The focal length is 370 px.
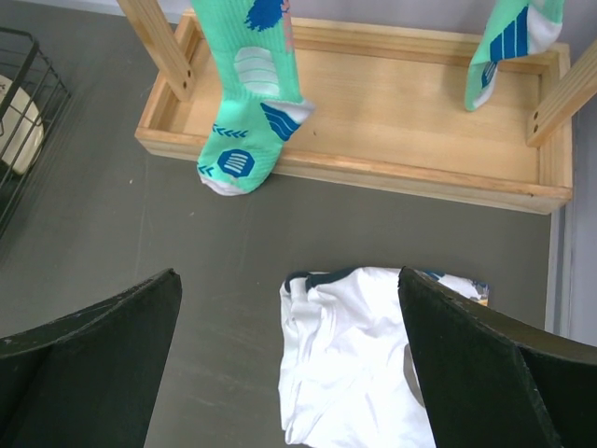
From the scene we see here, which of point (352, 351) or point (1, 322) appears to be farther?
point (1, 322)

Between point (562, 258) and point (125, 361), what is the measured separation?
1.721 ft

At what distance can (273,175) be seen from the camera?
20.68 inches

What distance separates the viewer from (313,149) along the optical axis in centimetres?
52.8

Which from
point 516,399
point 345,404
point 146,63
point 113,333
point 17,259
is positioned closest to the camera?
point 516,399

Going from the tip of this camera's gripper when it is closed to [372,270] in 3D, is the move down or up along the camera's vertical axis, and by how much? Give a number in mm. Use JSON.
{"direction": "down", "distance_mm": 31}

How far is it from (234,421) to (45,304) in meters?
0.305

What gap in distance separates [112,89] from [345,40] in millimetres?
387

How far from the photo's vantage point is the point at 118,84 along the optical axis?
1.975 ft

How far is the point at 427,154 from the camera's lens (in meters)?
0.512

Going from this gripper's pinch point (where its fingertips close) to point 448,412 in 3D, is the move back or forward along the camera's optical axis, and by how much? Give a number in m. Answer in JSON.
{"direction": "back", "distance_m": 0.047}

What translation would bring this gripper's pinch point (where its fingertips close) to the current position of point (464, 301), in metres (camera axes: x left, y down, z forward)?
(-0.052, 0.002, -0.043)

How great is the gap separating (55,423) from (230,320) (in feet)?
1.333

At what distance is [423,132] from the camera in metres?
0.524

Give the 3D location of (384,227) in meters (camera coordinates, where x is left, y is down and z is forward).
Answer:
(-0.115, 0.000, 0.488)

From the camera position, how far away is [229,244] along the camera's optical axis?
499 millimetres

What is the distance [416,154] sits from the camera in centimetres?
51.4

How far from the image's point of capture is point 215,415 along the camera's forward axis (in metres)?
0.434

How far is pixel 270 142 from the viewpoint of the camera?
44.2cm

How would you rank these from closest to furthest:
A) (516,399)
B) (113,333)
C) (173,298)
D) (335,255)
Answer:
(516,399) → (113,333) → (173,298) → (335,255)

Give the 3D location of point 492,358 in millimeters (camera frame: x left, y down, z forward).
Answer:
(-43, 29, 80)

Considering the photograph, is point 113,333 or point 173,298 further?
point 173,298

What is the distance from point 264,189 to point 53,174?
1.094ft

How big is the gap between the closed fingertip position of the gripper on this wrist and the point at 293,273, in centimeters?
32.4

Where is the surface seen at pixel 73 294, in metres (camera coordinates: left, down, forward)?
(0.308, 0.092, 0.495)

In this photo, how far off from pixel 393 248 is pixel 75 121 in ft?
1.757

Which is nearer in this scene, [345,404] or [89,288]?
[345,404]
